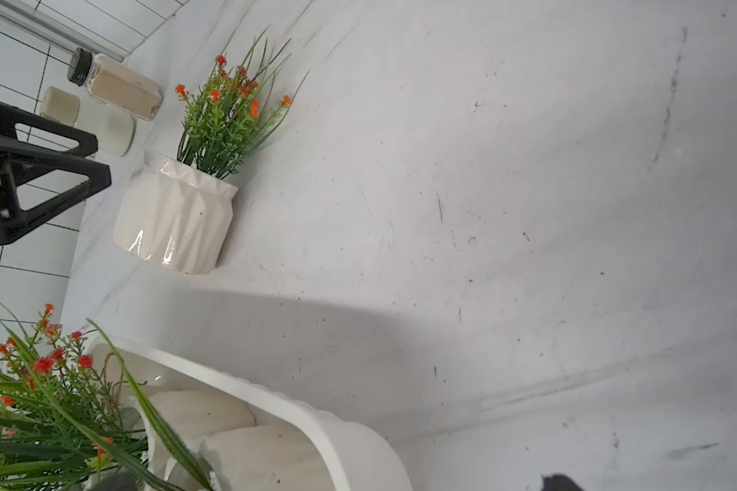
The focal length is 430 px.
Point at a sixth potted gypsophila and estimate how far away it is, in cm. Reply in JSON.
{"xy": [176, 213], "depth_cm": 36.8}
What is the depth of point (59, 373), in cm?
27.9
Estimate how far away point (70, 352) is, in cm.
28.6
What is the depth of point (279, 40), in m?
0.41
